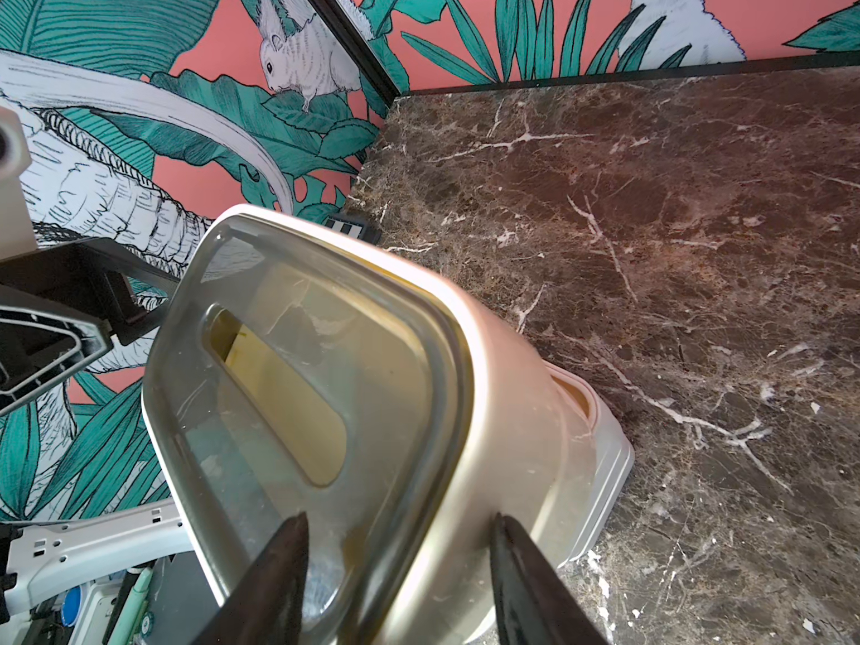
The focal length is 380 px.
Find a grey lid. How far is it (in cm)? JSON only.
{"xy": [308, 376], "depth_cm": 13.3}
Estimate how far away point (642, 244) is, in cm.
43.7
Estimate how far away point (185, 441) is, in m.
0.166
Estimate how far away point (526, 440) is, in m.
0.097
